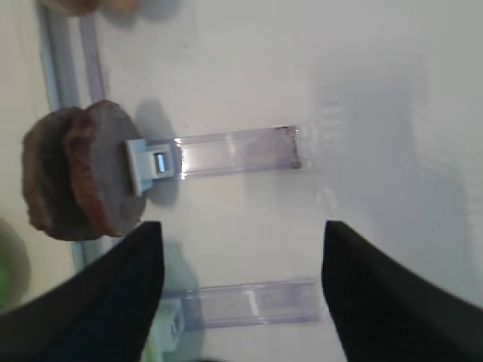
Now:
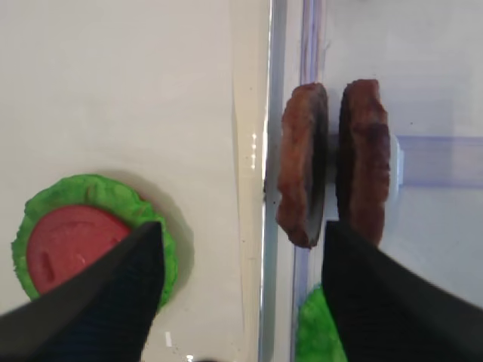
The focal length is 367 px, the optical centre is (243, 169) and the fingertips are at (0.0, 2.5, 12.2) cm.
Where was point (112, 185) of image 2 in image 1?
out of view
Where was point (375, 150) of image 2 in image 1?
[75, 157]
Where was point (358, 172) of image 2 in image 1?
[72, 175]
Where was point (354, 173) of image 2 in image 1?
[71, 177]
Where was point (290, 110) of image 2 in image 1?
[28, 134]
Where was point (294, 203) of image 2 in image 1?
[34, 206]
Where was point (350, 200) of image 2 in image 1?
[75, 198]
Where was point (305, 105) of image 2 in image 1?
[37, 129]
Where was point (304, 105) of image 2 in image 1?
[37, 128]
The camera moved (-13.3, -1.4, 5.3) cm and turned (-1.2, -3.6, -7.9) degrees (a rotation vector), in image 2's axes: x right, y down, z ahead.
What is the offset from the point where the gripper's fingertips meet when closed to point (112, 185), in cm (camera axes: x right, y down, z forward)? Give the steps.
Match in image 1: out of view, so can't triangulate
Depth by eye ≈ 25.3 cm
Right of the camera = (x - centre x) · depth / focal length = (112 - 243) · 25.3 / 367 = -9.0 cm
Down from the camera = (y - centre y) · depth / focal length = (185 - 169) · 25.3 / 367 = 1.1 cm
Offset = (right, down, depth) - fingertips = (-9.0, 1.1, 25.3) - (0.0, 2.5, 12.2) = (-9.0, -1.4, 13.1) cm
Between the fingers? no
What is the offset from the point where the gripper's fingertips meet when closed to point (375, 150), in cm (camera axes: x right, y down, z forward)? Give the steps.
Match in image 1: (75, 157)
Lens distortion: small
With the camera's turn undone = (75, 157) rotated by (1.2, 3.6, 7.9) degrees = (105, 129)
Disparity in x = 105 - 375 = -270 px
Pixels from centre = 105 - 243 = -138 px
Depth = (focal length · move right - pixels from centre · move ahead) / disparity = (367 · (-13.3) - (-138) · 5.3) / (-270) = (-4881.1 - (-731.4)) / (-270) = -4149.7 / (-270) = 15.4 cm
Right of the camera = (x - centre x) · depth / focal length = (375 - 243) · 15.4 / 367 = 5.5 cm
Down from the camera = (y - centre y) · depth / focal length = (150 - 169) · 15.4 / 367 = -0.8 cm
Offset = (right, down, depth) - fingertips = (5.5, -0.8, 15.4) - (0.0, 2.5, 12.2) = (5.5, -3.3, 3.2) cm
Between the fingers? no
